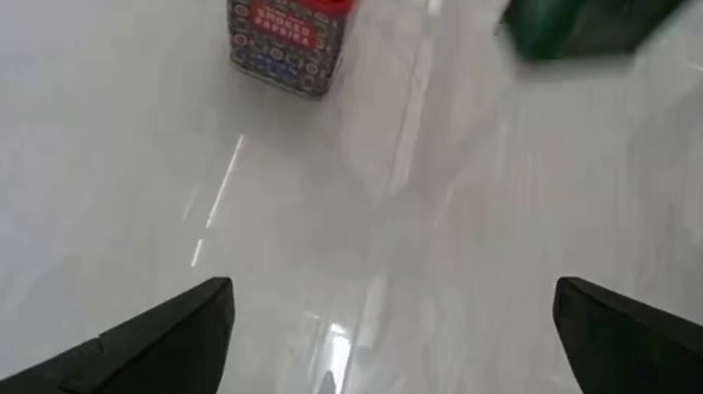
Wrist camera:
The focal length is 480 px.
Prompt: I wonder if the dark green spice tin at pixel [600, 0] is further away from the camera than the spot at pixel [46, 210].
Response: nope

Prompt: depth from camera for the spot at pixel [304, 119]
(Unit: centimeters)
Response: 29.7 centimeters

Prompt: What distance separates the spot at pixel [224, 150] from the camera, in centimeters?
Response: 27.7 centimeters

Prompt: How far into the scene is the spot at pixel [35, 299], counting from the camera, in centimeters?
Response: 22.7 centimeters

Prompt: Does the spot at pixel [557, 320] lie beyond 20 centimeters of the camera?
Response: nope

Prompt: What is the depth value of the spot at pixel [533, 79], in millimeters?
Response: 349 millimeters

